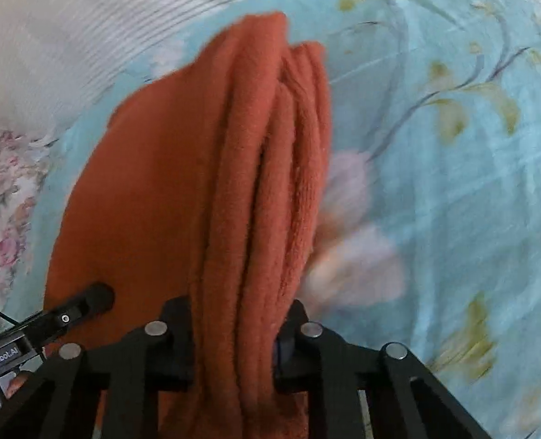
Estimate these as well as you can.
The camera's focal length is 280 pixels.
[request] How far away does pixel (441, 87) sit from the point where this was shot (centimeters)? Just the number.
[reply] 11
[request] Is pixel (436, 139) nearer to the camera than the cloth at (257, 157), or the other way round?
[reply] cloth at (257, 157)
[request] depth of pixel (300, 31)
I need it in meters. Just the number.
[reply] 0.19
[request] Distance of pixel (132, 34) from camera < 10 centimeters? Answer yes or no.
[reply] no
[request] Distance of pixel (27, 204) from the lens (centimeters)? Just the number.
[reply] 47
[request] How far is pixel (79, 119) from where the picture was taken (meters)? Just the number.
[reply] 0.42
